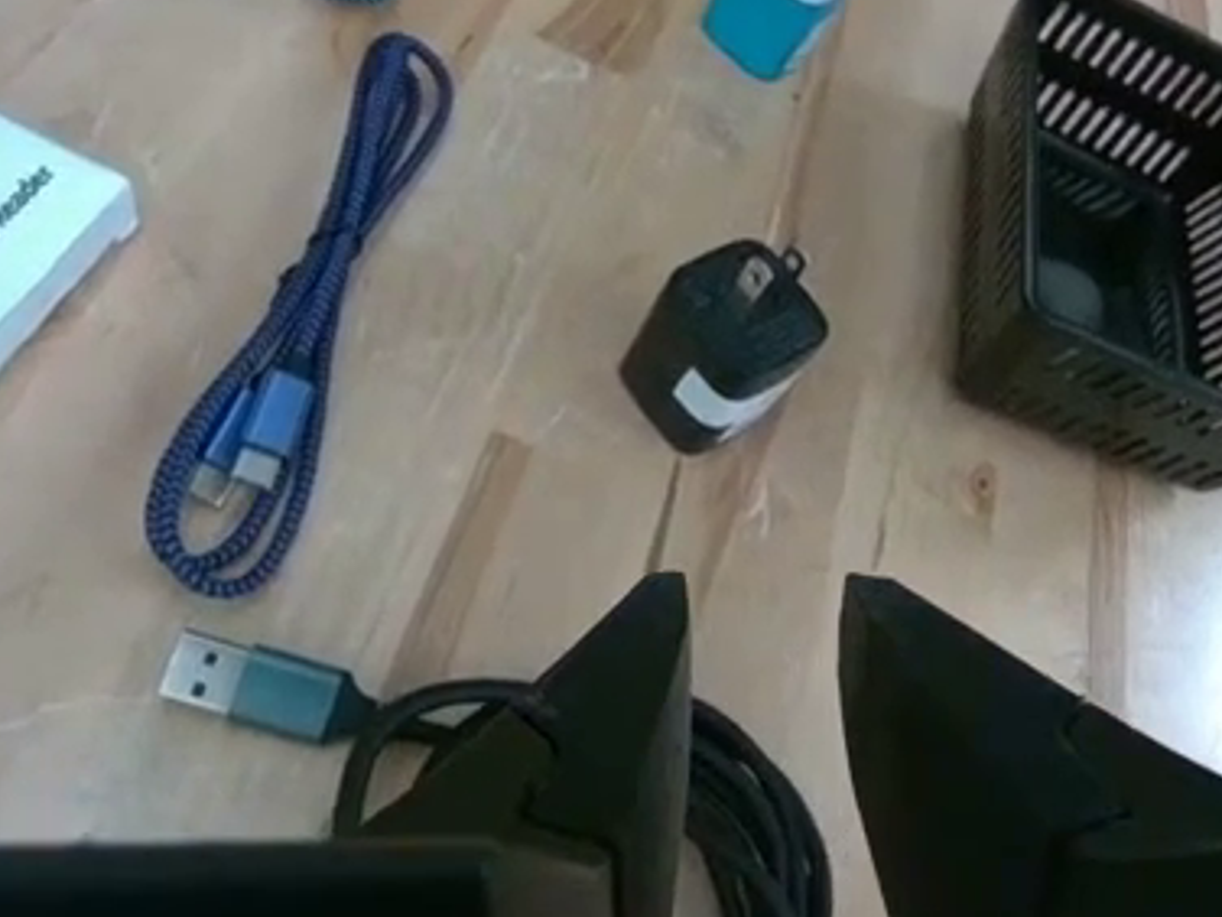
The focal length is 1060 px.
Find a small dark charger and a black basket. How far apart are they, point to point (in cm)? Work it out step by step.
Small dark charger: pixel (729, 343), depth ≈ 23.2 cm
Black basket: pixel (1161, 323), depth ≈ 35.3 cm
Difference in the image plane ≈ 15.1 cm
Depth difference = 35.3 − 23.2 = 12.1 cm
Straight-line distance = √(difference in the image plane² + depth difference²) = √(15.1² + 12.1²) = 19.3 cm
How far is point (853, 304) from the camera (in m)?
0.304
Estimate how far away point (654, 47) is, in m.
0.325
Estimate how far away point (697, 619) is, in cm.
23.9
